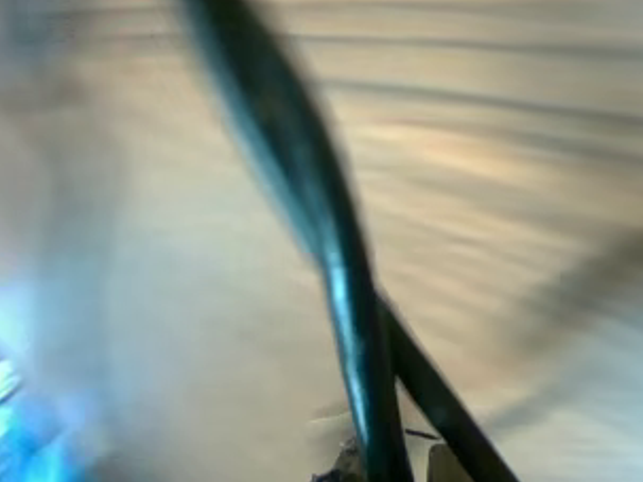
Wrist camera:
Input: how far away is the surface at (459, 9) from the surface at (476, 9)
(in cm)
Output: 0.4 cm
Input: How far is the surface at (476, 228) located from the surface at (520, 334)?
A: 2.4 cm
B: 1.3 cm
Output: A
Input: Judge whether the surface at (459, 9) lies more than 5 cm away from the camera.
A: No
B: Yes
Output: B
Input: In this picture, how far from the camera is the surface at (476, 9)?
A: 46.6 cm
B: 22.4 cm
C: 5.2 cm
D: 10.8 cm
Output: D
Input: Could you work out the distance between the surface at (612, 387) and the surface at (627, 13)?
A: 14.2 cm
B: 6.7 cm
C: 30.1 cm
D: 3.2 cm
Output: B
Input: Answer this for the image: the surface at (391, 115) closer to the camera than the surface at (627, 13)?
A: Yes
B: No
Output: B
